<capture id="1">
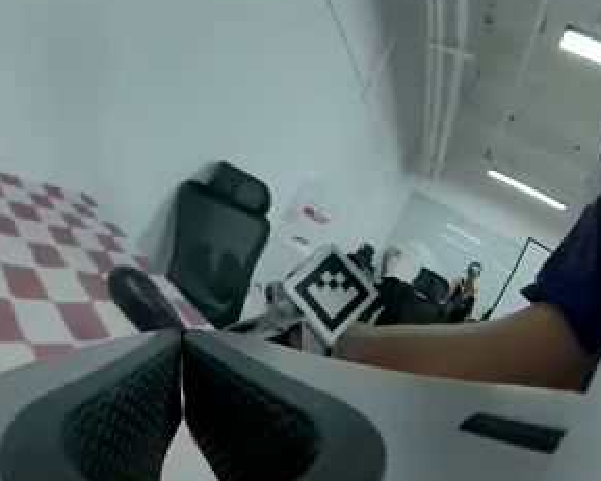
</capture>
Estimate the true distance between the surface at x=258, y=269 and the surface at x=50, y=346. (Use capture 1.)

approximately 1.89 m

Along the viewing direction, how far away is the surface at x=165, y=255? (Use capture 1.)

approximately 1.38 m

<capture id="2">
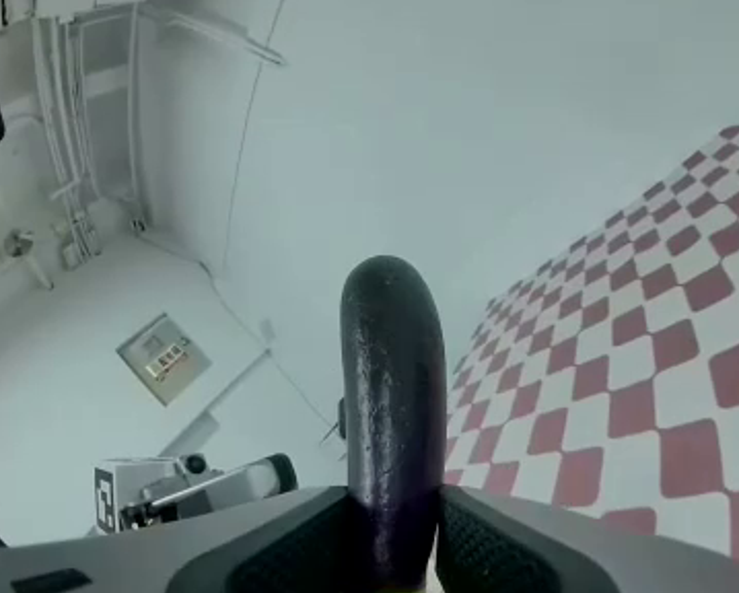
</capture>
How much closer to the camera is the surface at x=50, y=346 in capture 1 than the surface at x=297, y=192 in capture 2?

1.14 m

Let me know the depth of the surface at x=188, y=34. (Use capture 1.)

approximately 0.86 m

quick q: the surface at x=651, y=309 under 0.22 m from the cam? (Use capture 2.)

no

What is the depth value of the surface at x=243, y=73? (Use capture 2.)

approximately 1.22 m

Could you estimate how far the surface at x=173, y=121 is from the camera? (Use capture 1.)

approximately 1.02 m

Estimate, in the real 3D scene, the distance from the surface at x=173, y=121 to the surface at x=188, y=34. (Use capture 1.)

approximately 0.32 m

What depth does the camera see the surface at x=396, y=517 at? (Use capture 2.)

approximately 0.09 m

